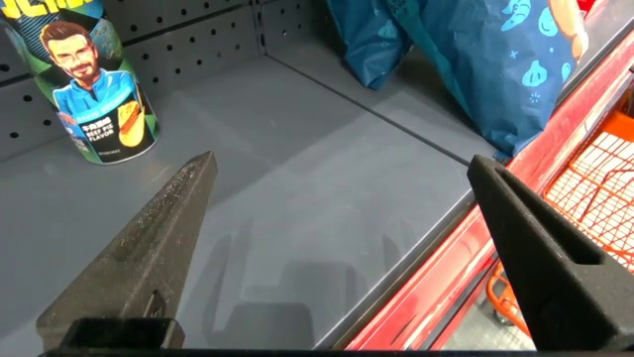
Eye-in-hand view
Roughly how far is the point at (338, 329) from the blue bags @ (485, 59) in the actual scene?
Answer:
242 mm
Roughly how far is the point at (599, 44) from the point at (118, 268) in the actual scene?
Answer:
556 mm
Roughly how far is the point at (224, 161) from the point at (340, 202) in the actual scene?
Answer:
106 mm
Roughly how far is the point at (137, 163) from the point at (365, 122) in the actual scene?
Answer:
209 mm
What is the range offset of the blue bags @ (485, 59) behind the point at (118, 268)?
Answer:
194 mm
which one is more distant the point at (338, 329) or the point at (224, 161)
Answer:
the point at (224, 161)
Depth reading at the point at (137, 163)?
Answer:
279 mm
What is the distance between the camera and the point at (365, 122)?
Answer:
311 mm
